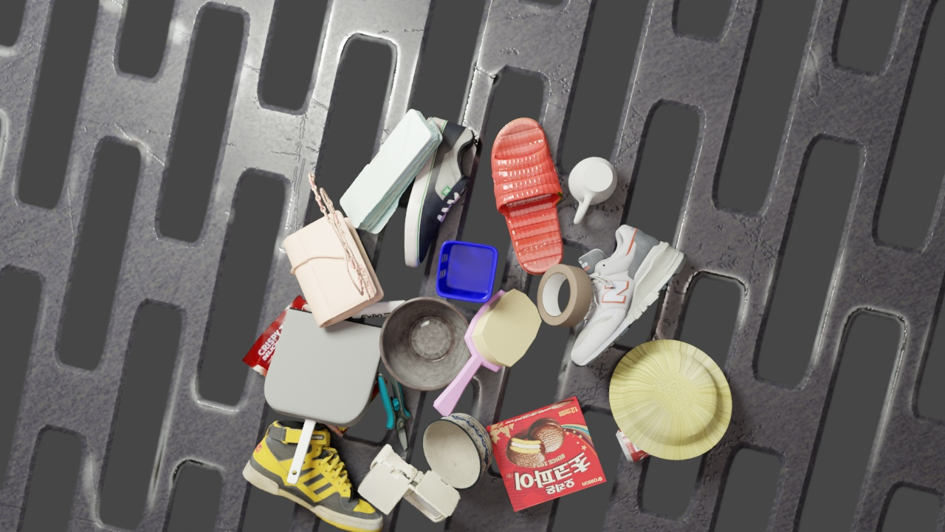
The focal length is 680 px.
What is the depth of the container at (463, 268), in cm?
103.8
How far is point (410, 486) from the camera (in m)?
0.98
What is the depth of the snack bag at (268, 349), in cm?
108.6
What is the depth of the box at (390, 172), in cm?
102.6
